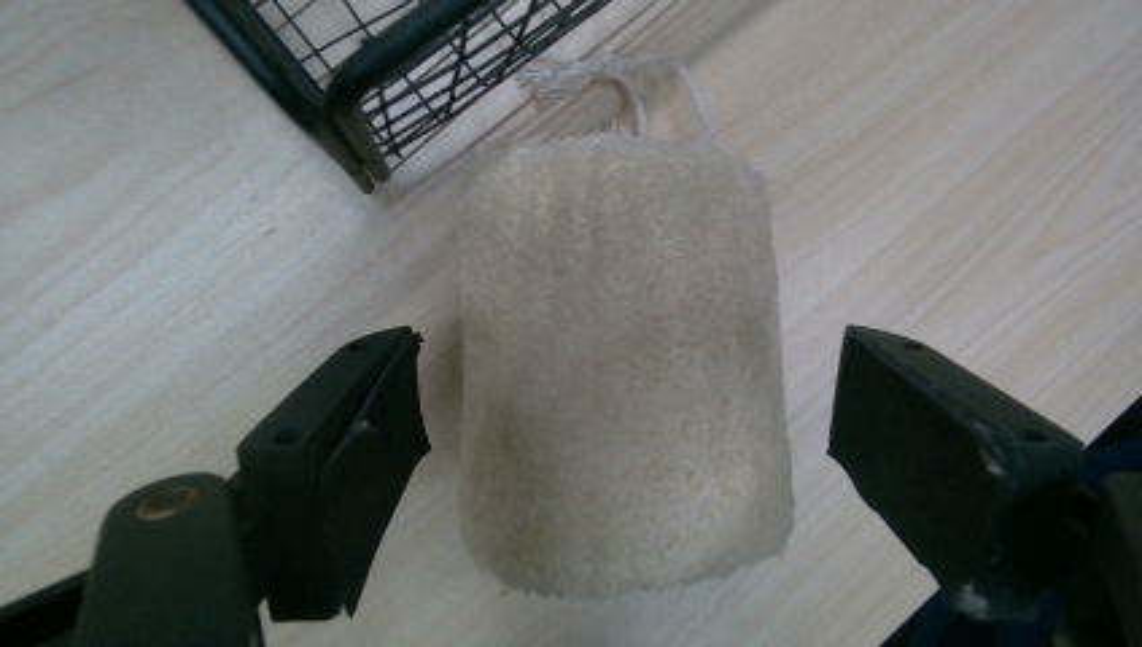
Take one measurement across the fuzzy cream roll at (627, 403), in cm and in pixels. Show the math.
Actual size: about 7.2 cm
Edges: (627, 136), (627, 589)
Size in the image = 589 - 136 = 453 px
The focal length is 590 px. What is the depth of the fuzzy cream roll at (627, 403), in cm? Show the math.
Depth = focal length * actual size / size in the image = 590 * 7.2 / 453 = 9.4 cm
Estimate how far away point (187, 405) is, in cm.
13.1
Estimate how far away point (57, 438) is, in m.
0.126
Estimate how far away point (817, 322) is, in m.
0.170
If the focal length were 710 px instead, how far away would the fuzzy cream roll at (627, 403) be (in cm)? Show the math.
Depth = focal length * actual size / size in the image = 710 * 7.2 / 453 = 11.3 cm
